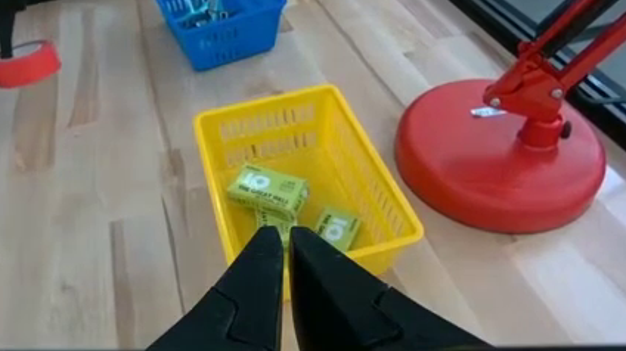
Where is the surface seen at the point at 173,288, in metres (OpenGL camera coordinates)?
(-0.093, -0.075, -0.310)

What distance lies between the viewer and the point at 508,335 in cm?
29.9

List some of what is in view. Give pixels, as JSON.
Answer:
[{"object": "yellow bin", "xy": [220, 151]}]

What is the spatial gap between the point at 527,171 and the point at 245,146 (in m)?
0.20

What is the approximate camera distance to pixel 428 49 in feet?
1.64

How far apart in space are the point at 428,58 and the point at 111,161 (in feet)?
1.04

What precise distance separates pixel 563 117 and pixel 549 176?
4.3 cm

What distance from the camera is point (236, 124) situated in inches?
14.10

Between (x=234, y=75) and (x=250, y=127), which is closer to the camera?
(x=250, y=127)

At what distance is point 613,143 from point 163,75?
1.305 ft

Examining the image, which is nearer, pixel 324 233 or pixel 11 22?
pixel 324 233

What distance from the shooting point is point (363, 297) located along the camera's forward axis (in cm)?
7.5

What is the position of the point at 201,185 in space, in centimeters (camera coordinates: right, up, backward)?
(-8.9, -0.8, -37.3)

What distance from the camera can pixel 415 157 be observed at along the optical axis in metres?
0.37

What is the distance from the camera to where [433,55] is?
491 mm

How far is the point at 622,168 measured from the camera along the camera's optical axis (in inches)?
15.35

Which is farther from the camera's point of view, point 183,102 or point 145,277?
point 183,102

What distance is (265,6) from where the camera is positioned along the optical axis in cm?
49.3
